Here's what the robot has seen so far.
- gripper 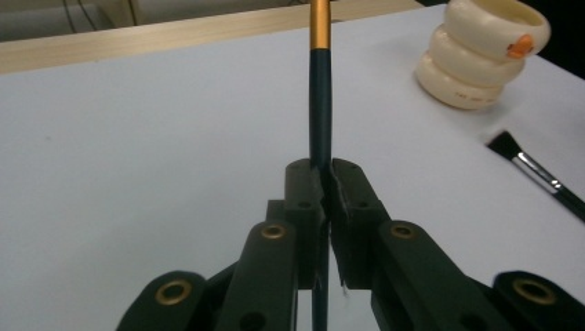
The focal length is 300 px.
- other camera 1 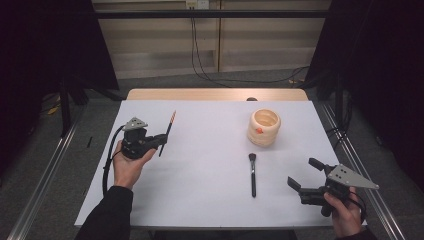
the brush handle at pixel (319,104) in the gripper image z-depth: 0.091m.
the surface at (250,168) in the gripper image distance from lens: 0.241m.
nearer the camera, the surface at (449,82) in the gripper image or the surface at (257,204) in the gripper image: The surface at (257,204) in the gripper image.
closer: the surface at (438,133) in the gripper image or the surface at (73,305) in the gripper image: The surface at (73,305) in the gripper image.
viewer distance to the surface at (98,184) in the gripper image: 0.209m.
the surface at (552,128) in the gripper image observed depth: 0.354m.
